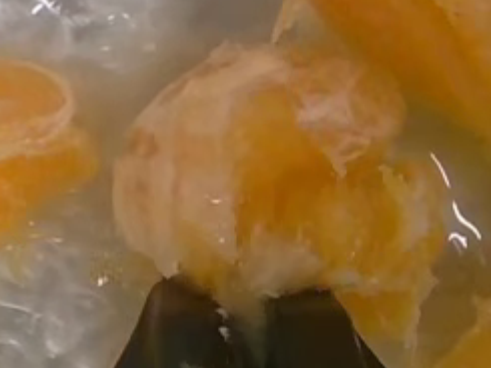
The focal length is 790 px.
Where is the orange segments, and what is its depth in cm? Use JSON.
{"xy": [279, 177], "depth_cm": 8.2}
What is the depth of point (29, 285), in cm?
10.5
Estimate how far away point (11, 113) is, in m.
0.094
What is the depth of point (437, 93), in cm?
9.3
